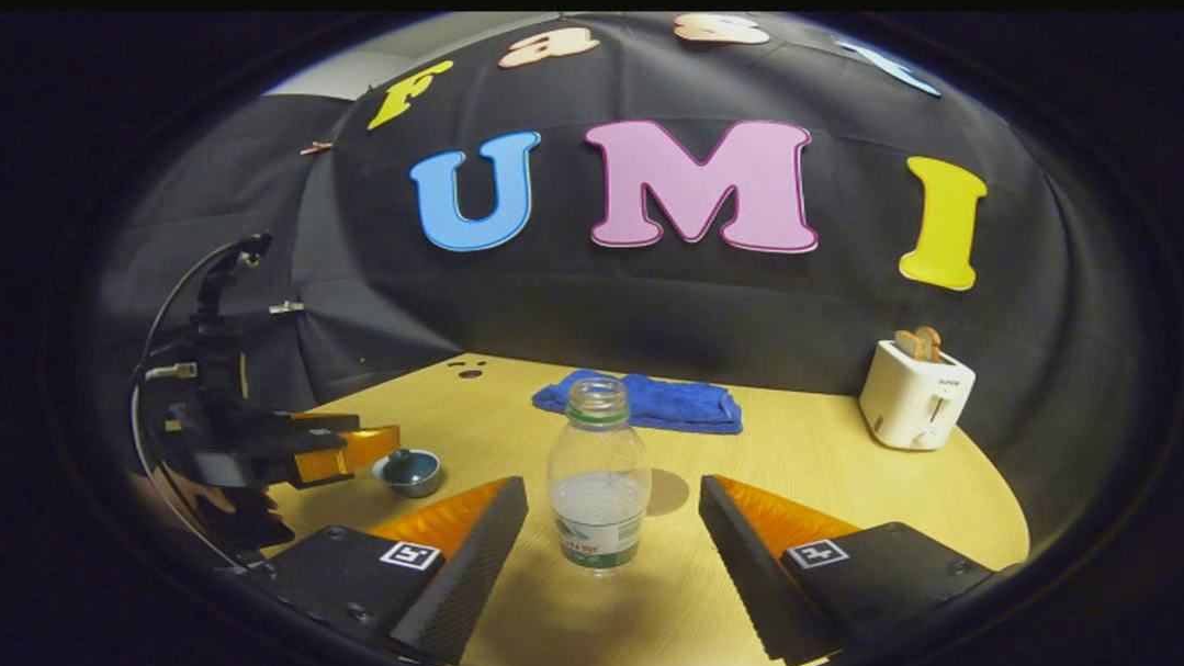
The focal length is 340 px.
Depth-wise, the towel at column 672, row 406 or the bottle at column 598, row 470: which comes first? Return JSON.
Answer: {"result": "bottle"}
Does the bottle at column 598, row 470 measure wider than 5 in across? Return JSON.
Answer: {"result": false}
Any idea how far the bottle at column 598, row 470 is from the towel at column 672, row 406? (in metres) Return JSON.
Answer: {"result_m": 0.389}
